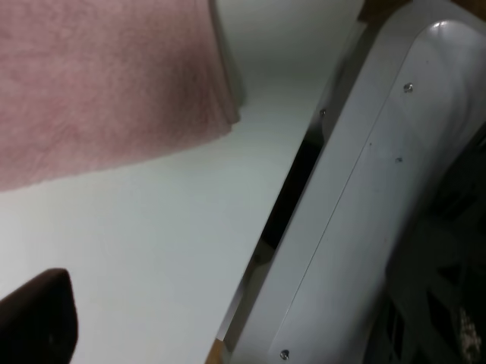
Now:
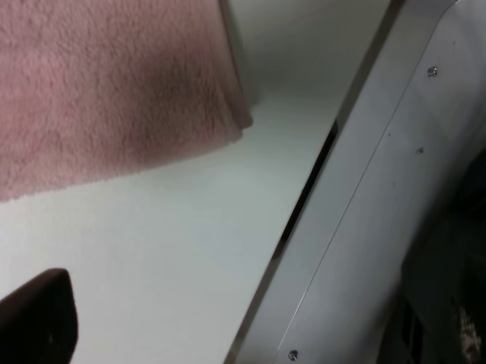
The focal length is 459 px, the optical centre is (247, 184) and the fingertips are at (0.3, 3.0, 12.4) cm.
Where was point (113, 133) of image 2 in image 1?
[122, 127]
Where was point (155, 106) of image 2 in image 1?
[158, 105]
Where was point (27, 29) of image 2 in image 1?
[55, 41]
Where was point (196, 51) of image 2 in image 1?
[193, 59]
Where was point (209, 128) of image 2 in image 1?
[202, 123]
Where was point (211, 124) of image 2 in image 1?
[204, 120]
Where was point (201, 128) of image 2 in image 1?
[196, 123]
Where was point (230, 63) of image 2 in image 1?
[221, 69]
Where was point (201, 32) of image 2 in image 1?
[197, 44]
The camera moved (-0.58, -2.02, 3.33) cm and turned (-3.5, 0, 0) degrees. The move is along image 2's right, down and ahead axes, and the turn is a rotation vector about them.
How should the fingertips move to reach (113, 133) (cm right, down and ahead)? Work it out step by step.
Same point in image 1: (122, 127)
Lens distortion: small
With the camera's turn undone = (122, 127) rotated by (3.5, 0, 0) degrees = (121, 98)
Shift in y = 98 − 133 = -35 px
Pixels from centre = 98 − 184 = -86 px
Depth = (focal length × move down − pixels from centre × move ahead) ÷ shift = (459 × (-2.02) − (-86) × 3.33) ÷ (-35) = (-927.18 − (-286.38)) ÷ (-35) = -640.8 ÷ (-35) = 18.3 cm
Right of the camera = (x − centre x) × depth ÷ focal length = (113 − 247) × 18.3 ÷ 459 = -5.3 cm
Down from the camera = (y − centre y) × depth ÷ focal length = (133 − 184) × 18.3 ÷ 459 = -2.0 cm
From the fingertips = (right, down, depth) − fingertips = (-5.3, -2.0, 18.3) − (0.3, 3.0, 12.4) = (-5.6, -5.0, 5.9) cm
Between the fingers? no
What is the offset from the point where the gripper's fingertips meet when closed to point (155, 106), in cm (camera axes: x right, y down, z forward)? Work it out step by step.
Same point in image 1: (158, 105)
Lens distortion: small
With the camera's turn undone = (158, 105) rotated by (3.5, 0, 0) degrees = (157, 76)
Shift in y = 76 − 106 = -30 px
Pixels from centre = 76 − 184 = -108 px
Depth = (focal length × move down − pixels from centre × move ahead) ÷ shift = (459 × (-2.02) − (-108) × 3.33) ÷ (-30) = (-927.18 − (-359.64)) ÷ (-30) = -567.54 ÷ (-30) = 18.9 cm
Right of the camera = (x − centre x) × depth ÷ focal length = (155 − 247) × 18.9 ÷ 459 = -3.8 cm
Down from the camera = (y − centre y) × depth ÷ focal length = (106 − 184) × 18.9 ÷ 459 = -3.2 cm
From the fingertips = (right, down, depth) − fingertips = (-3.8, -3.2, 18.9) − (0.3, 3.0, 12.4) = (-4.1, -6.2, 6.5) cm
Between the fingers? no
